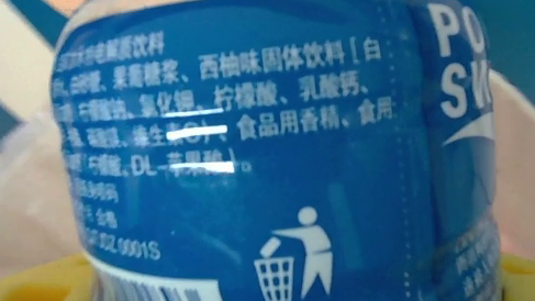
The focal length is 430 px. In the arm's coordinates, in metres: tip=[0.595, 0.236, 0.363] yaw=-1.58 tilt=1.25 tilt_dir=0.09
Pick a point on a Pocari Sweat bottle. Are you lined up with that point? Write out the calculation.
Pocari Sweat bottle: pixel (270, 87)
Going straight down, the gripper lands at: (310, 264)
Offset right in the picture ≈ 0.009 m, after correcting for the viewing angle (in raw pixels, the point is left of the landing spot)
Offset up in the picture ≈ -0.001 m
Picture right, in the arm's axes = (cos(yaw), sin(yaw)) = (cos(-1.58), sin(-1.58)) = (-0.009, -1.000)
Picture up, in the arm's axes = (-sin(yaw), cos(yaw)) = (1.000, -0.009)
Move = offset right · picture right + offset up · picture up = 0.009 · (-0.009, -1.000) + (-0.001) · (1.000, -0.009) = (-0.001, -0.009) m
New position = tip + move = (0.595, 0.236) + (-0.001, -0.009) = (0.594, 0.227) m
Length of the move = √((-0.001)² + (-0.009)²) = 0.009 m
Lined up (within 0.02 m)? 0.009 < 0.02, so yes
